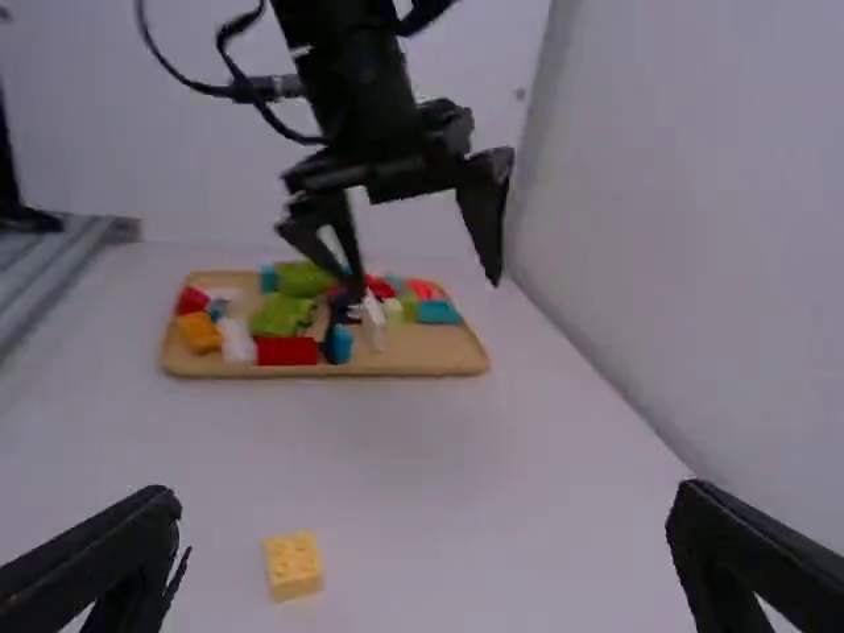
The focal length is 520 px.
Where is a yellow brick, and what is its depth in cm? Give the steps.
Location: (293, 566)
Edge pixels: (287, 534), (300, 597)
Span in pixels = √((300 − 287)² + (597 − 534)²) = 64 px
Physical span ≈ 4.2 cm
Depth = focal length × physical span / span in pixels = 520 × 4.2 / 64 = 34.1 cm
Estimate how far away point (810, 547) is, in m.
0.07
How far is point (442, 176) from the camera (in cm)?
26.7
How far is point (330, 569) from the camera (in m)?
0.36
